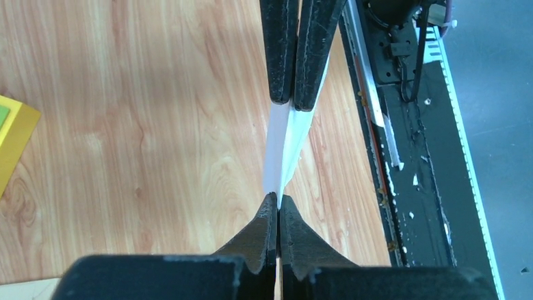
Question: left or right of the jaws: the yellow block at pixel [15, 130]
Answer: Left

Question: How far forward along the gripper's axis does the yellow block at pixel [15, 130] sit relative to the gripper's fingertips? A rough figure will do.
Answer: 11 centimeters

